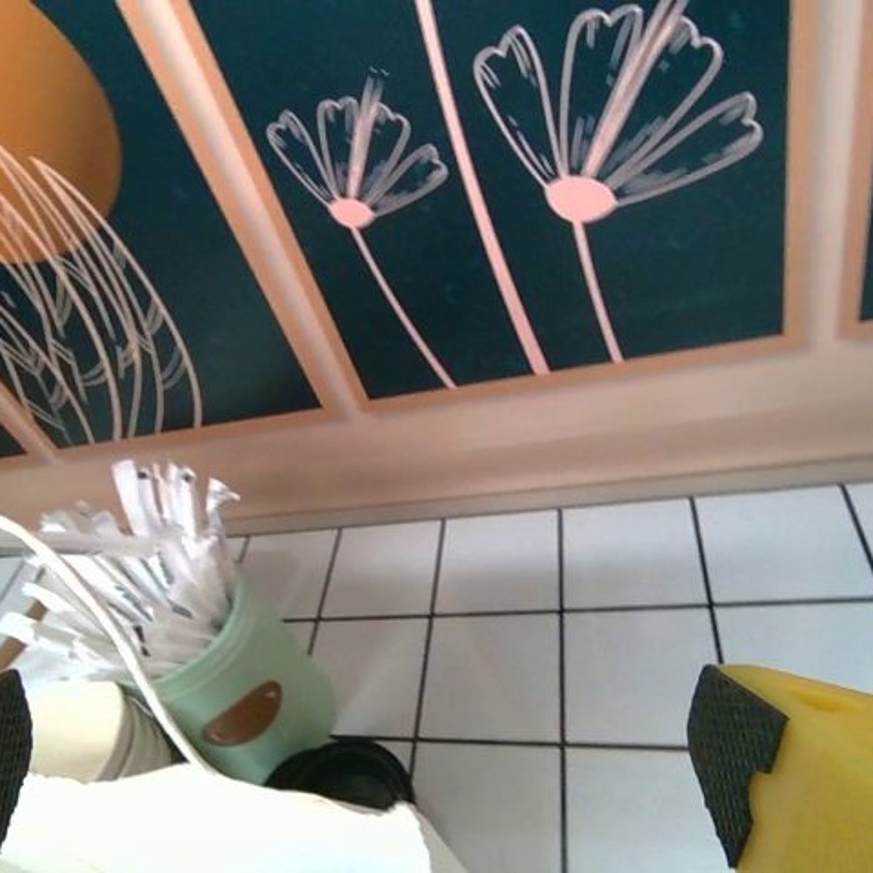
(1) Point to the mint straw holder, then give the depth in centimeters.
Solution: (242, 692), 44.8 centimeters
